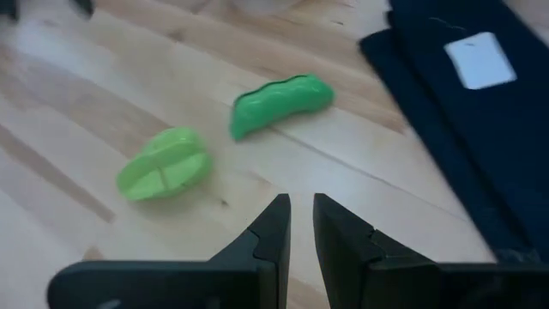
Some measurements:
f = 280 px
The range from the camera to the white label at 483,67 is 23.0 cm.
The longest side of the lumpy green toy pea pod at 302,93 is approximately 8.4 cm.
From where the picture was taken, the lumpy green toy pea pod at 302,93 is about 22.9 cm away.
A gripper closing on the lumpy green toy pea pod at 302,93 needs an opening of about 3.1 cm.
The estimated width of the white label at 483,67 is 4.2 cm.
